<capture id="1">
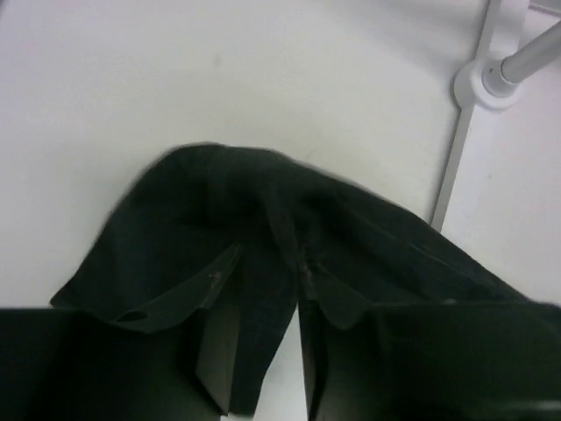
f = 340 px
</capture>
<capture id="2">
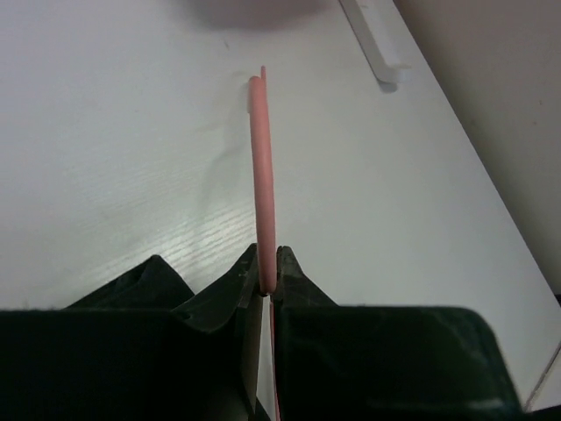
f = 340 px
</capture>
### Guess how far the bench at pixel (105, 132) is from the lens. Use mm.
Approximately 241 millimetres.

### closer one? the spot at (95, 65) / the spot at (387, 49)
The spot at (95, 65) is closer to the camera.

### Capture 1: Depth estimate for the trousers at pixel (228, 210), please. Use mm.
The camera is 307 millimetres from the trousers at pixel (228, 210).

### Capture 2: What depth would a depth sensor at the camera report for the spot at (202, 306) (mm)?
It's roughly 82 millimetres from the lens.

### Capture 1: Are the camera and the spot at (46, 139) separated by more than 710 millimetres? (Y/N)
N.

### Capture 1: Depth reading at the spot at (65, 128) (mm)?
Estimated at 346 millimetres.

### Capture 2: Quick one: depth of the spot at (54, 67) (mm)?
Looks like 236 millimetres.

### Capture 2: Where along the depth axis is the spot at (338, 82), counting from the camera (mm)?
About 360 millimetres.

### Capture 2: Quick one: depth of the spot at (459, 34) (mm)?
I'd estimate 424 millimetres.

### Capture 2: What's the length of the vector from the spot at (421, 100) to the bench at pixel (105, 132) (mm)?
roughly 353 millimetres

